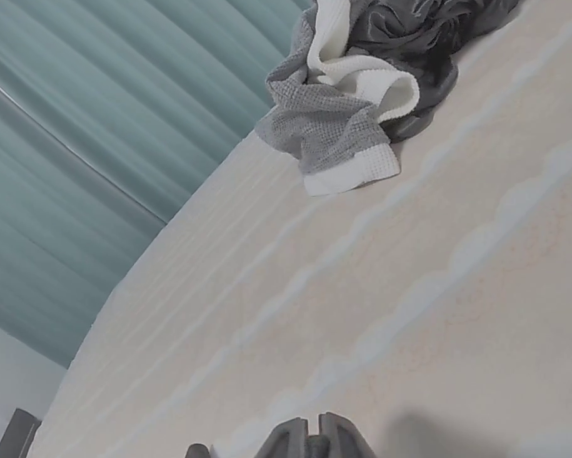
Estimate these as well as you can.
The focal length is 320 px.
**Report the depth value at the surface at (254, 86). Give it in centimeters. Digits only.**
143.9

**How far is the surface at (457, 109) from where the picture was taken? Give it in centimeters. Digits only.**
20.0

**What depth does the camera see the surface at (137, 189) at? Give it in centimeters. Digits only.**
161.8

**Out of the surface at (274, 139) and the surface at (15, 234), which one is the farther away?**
surface at (15, 234)

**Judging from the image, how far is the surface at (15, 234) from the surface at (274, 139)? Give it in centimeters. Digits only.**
213.0

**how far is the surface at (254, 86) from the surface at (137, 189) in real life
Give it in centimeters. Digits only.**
78.3

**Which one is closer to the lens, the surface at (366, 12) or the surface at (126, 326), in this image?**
surface at (366, 12)

